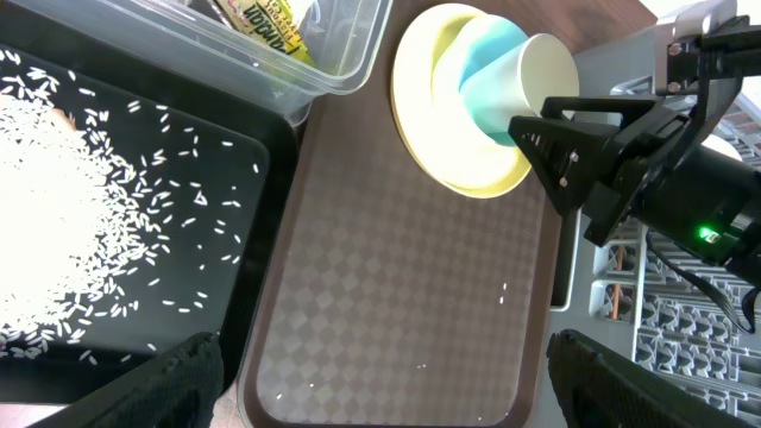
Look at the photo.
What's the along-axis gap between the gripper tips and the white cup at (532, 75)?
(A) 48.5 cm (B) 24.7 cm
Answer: (B) 24.7 cm
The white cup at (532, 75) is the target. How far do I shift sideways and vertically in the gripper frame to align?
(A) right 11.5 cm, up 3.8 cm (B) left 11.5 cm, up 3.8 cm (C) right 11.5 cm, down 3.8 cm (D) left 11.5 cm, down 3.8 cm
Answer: (A) right 11.5 cm, up 3.8 cm
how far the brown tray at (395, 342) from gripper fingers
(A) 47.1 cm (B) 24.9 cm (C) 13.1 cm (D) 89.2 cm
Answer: (B) 24.9 cm
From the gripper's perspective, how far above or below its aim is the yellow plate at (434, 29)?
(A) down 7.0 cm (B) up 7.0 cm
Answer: (B) up 7.0 cm
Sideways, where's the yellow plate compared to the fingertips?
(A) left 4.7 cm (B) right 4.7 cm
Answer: (B) right 4.7 cm
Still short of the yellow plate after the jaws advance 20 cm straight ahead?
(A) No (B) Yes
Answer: (B) Yes
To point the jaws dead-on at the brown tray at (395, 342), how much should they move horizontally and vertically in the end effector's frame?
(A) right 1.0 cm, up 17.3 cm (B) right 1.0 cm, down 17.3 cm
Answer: (B) right 1.0 cm, down 17.3 cm
